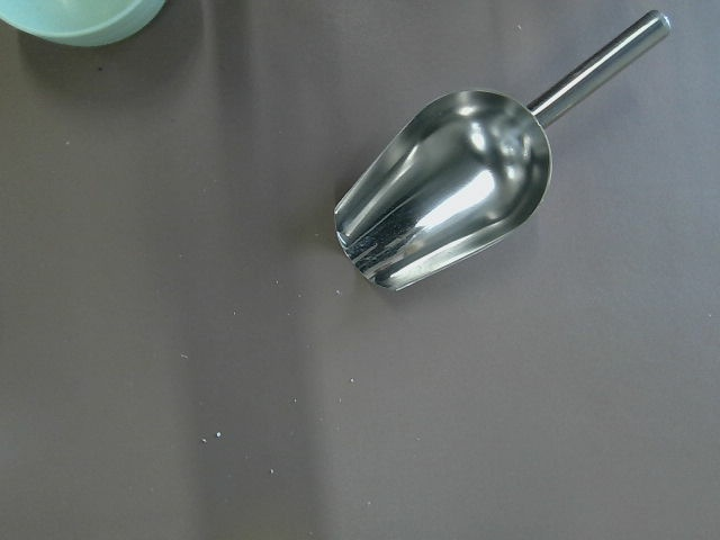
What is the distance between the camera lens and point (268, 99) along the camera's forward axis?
0.368 m

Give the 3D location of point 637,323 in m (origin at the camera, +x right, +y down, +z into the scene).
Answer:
(0.191, 0.038, 0.359)

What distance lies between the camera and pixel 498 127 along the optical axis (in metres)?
0.332

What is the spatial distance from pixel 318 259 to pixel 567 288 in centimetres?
17.4

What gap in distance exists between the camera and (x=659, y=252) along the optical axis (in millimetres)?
359

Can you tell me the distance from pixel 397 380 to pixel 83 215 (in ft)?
0.831

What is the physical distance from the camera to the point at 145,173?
37.1 cm

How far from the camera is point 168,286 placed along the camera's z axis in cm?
37.1

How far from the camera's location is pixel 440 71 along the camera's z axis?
14.34 inches

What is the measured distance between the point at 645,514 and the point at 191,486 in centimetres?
31.8

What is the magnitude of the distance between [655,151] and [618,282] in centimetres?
9.5

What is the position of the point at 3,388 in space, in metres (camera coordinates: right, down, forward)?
(-0.258, 0.087, 0.375)

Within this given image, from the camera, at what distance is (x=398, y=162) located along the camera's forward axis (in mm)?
338

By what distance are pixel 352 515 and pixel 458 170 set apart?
24.9cm

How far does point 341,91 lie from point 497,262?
0.534 ft

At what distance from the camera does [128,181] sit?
1.219 feet

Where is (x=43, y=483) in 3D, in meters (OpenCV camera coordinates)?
(-0.229, 0.155, 0.373)

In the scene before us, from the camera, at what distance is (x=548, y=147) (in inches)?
12.50
